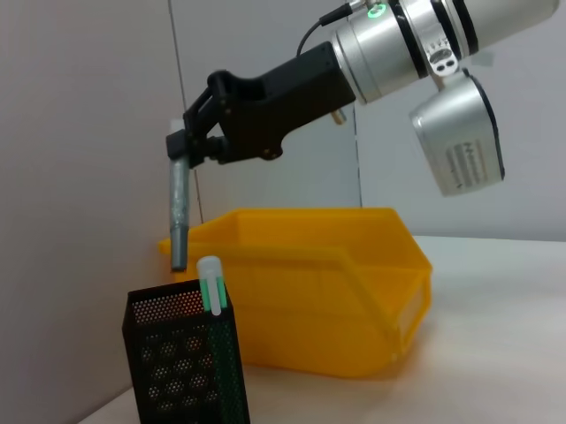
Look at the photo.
How far is the spot at (x=66, y=375) from where the picture was taken, in cm?
43.1 centimetres.
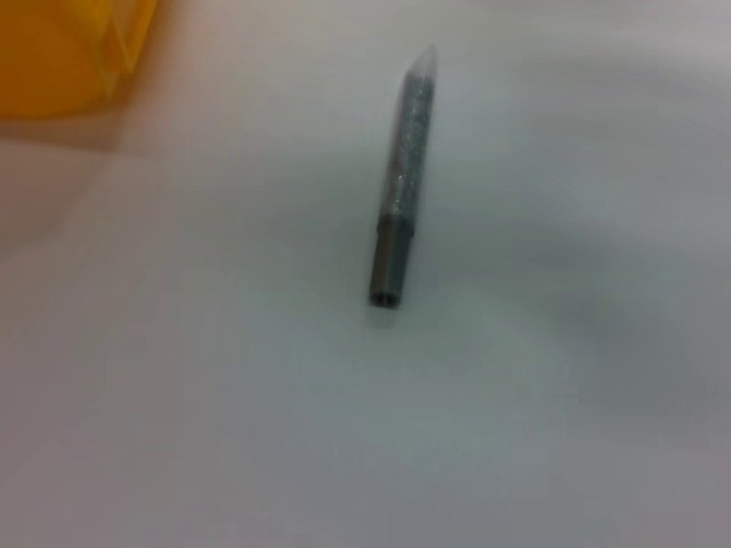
How far is the spot at (x=633, y=300) from where the picture was taken, in cm?
25.7 centimetres.
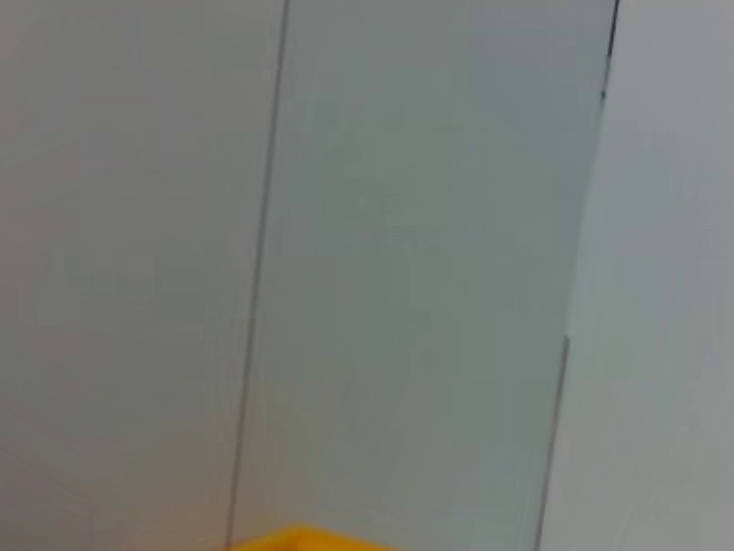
How far is the spot at (x=412, y=224) from where the picture was taken, in cm?
67.4 centimetres.
